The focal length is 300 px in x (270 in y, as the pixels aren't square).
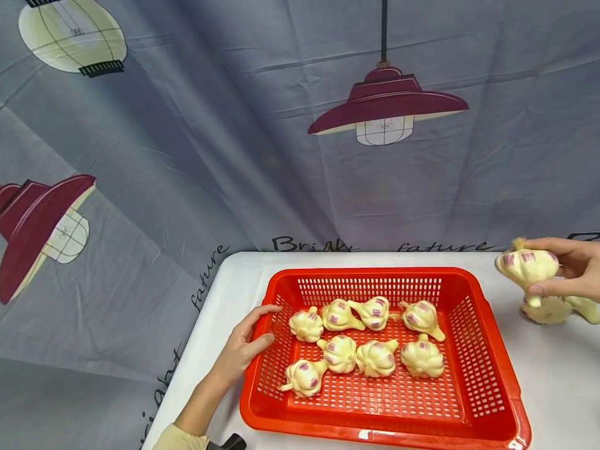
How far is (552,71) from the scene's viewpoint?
0.338m

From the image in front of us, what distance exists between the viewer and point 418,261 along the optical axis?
0.624 meters

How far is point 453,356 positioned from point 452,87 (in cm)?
44.3

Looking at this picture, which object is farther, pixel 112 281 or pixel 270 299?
pixel 270 299

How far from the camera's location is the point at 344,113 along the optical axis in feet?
1.282

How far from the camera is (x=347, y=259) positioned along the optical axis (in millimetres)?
649

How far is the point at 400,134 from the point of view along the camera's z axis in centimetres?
41.1

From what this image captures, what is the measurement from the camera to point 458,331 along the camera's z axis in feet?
1.559

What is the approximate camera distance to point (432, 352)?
0.440 m

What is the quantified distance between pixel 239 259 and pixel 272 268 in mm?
98

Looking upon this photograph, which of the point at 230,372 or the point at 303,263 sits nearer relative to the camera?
the point at 230,372

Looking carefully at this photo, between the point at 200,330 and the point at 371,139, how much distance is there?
524 millimetres

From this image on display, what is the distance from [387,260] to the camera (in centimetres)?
62.7

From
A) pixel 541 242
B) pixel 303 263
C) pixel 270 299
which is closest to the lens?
pixel 541 242

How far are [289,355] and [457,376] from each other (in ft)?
0.886

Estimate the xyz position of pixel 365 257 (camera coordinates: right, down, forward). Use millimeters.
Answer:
(144, 79, 645)

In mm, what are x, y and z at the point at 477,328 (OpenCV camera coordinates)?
(263, 171, 435)

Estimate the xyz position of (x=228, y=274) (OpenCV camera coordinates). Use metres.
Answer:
(-0.172, 0.133, 0.721)

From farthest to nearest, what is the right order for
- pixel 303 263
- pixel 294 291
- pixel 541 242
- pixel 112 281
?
pixel 303 263 > pixel 294 291 > pixel 112 281 > pixel 541 242

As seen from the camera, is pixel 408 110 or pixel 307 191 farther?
pixel 307 191

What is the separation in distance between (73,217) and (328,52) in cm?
38.9

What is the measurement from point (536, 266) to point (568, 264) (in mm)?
58

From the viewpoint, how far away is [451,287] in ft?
1.602
